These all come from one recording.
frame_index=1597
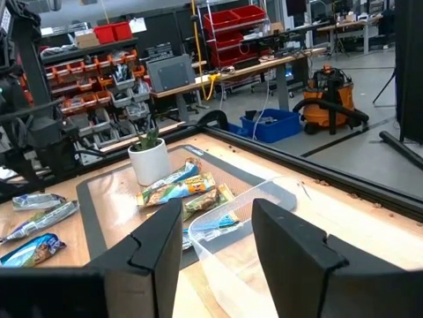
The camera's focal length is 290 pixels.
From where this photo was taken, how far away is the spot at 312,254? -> 6.7 cm
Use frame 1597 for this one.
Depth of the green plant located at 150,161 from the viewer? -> 53.9 cm
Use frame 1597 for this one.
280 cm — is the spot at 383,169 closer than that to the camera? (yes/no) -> yes
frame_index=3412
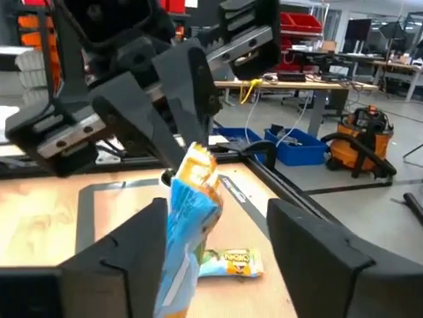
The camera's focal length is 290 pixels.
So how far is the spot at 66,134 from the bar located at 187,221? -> 11.0 cm
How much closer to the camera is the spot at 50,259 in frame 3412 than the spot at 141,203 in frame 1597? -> 12.2 cm
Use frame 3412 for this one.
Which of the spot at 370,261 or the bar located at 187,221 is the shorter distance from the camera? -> the spot at 370,261
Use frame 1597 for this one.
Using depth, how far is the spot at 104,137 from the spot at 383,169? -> 206.6 cm
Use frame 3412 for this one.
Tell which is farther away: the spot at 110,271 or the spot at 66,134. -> the spot at 66,134
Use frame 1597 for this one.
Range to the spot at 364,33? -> 568.7 cm
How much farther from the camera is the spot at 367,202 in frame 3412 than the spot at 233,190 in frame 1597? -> 180.7 cm
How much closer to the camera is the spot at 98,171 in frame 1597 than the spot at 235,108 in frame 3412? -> 337.5 cm
